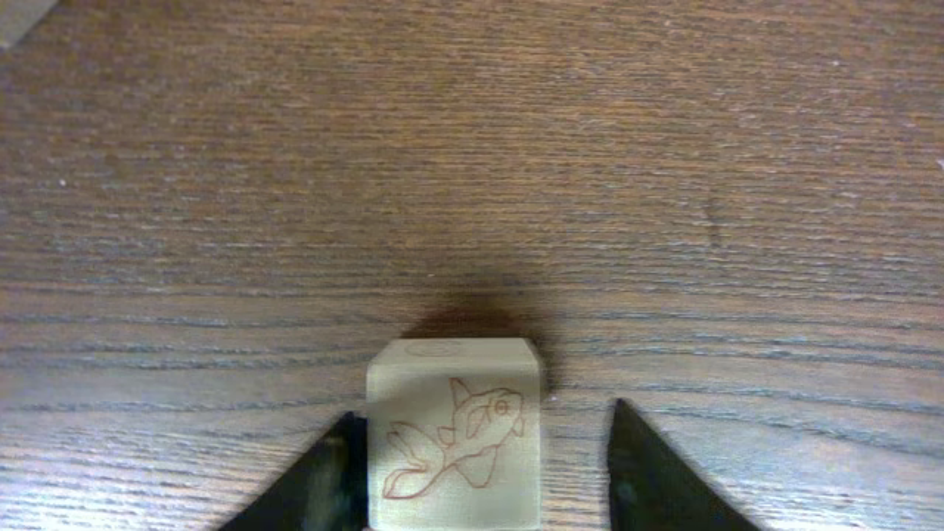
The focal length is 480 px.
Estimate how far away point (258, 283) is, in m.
0.113
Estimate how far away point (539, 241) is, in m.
0.113
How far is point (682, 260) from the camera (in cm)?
11.2
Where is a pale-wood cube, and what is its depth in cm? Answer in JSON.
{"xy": [453, 388], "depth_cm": 8.2}
